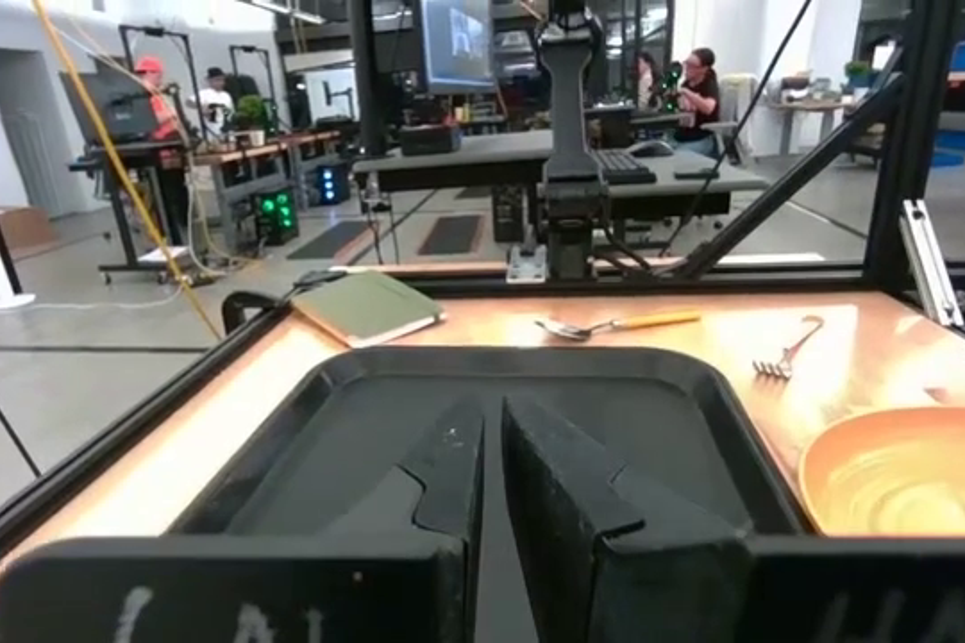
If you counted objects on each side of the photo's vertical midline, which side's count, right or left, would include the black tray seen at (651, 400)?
right
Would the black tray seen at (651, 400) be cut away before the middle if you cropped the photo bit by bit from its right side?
yes
